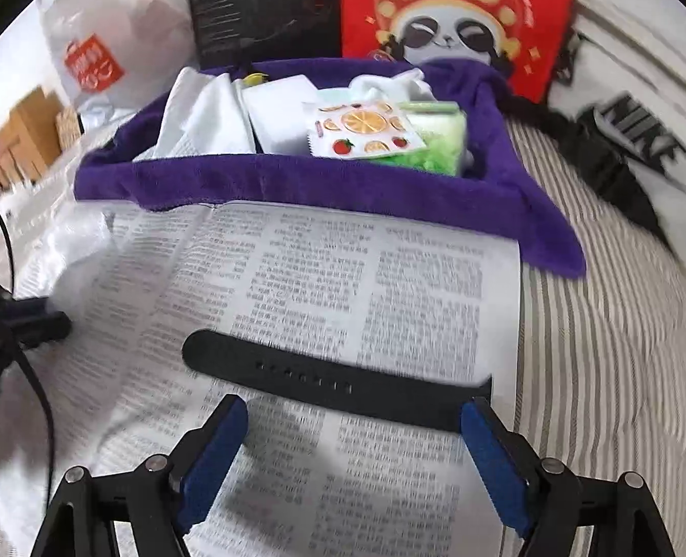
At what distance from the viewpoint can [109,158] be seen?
0.669 ft

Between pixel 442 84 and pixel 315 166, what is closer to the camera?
pixel 315 166

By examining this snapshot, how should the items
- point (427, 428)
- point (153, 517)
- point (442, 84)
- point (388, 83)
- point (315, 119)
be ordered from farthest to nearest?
point (442, 84)
point (388, 83)
point (315, 119)
point (427, 428)
point (153, 517)

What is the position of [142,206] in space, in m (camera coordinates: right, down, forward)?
(-0.143, -0.056, 0.190)

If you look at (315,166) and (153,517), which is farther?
(315,166)

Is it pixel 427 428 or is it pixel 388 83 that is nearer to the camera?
pixel 427 428

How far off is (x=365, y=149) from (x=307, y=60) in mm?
203

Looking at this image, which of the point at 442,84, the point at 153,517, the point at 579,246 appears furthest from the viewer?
the point at 442,84

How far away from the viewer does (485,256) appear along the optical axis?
0.486ft

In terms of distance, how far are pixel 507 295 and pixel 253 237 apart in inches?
5.27

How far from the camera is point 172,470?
0.205ft

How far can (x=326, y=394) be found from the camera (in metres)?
0.117

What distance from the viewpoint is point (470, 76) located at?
234 mm

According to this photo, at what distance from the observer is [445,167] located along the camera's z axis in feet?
0.506

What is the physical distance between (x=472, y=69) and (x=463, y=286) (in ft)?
0.749

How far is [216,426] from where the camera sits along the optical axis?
0.085 meters

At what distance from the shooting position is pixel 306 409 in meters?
0.114

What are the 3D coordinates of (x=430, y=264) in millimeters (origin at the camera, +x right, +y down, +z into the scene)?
(42, -7, 148)

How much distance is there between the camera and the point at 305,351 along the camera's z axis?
12.9cm

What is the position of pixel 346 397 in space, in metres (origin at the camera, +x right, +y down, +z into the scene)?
(0.001, 0.046, 0.116)

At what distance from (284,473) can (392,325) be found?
7.6cm

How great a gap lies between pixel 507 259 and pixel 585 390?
0.078 meters

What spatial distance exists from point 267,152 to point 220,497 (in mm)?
189
